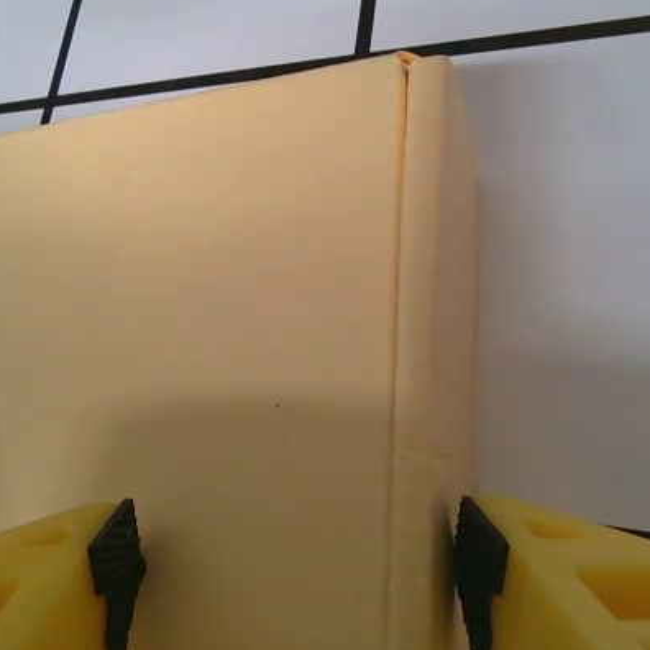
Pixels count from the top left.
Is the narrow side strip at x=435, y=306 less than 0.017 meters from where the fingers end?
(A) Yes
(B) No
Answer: B
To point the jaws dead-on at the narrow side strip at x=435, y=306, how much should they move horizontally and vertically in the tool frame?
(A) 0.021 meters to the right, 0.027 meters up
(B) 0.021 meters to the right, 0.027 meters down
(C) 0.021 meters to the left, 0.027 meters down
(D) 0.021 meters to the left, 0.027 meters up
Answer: A
